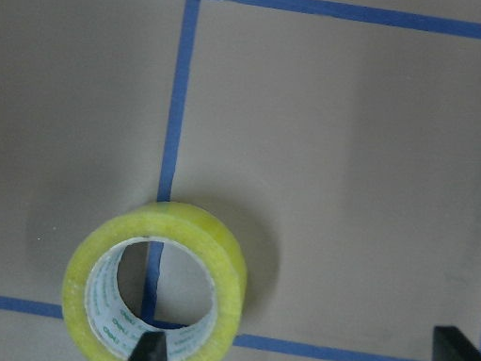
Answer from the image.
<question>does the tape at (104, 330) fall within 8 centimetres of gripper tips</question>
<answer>nope</answer>
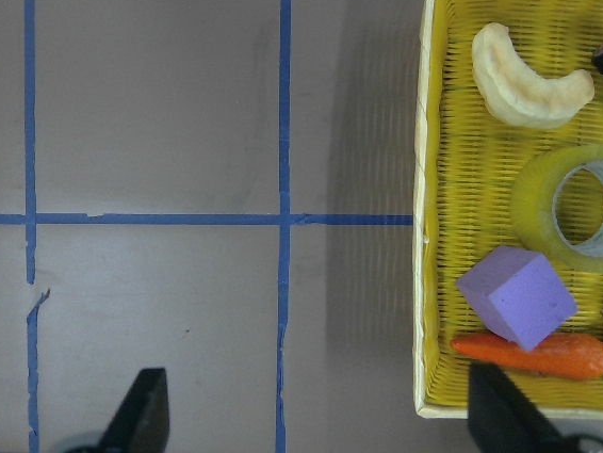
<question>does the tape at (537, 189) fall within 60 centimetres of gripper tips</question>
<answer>yep</answer>
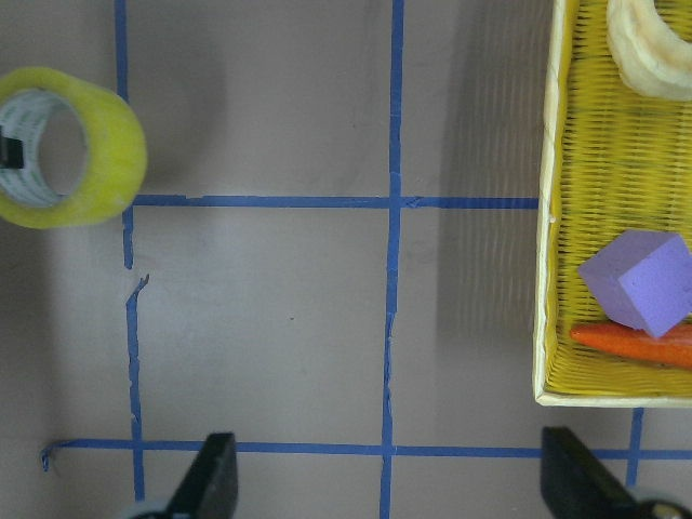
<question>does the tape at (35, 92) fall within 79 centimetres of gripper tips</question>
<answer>yep</answer>
